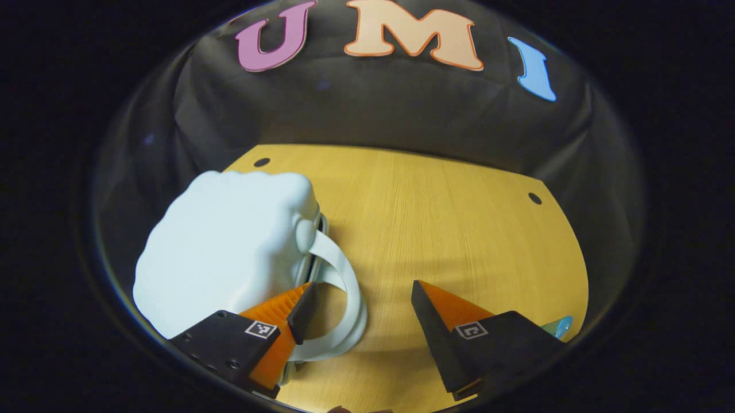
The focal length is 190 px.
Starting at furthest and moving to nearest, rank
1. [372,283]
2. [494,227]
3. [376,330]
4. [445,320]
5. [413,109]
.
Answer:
[413,109] > [494,227] > [372,283] > [376,330] > [445,320]

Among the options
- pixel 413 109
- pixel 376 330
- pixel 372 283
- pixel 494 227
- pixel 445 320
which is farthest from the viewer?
pixel 413 109

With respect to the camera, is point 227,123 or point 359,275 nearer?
point 359,275

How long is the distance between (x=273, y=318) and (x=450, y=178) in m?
0.466

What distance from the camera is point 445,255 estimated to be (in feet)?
0.902

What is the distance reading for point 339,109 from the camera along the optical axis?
42.7 cm

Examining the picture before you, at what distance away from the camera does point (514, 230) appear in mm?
305

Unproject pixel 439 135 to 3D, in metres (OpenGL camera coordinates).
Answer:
(0.202, 0.237, -0.443)

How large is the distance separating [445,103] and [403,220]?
352mm

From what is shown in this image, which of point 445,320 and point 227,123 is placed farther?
point 227,123

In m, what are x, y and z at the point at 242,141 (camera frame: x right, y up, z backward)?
(-0.491, 0.306, -0.559)

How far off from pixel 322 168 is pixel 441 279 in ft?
1.282

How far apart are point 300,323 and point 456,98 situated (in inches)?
21.16

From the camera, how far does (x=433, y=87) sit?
32.6 cm

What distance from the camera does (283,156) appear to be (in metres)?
0.503

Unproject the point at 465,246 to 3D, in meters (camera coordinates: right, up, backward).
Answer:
(0.174, -0.073, -0.286)

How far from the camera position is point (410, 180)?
16.32 inches

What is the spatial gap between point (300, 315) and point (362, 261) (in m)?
0.176

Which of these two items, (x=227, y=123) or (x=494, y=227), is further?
(x=227, y=123)

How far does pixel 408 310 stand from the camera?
214 mm

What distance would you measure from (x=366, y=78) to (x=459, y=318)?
1.664ft

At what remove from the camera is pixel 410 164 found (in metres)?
0.467

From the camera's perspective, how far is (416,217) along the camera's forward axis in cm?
33.4
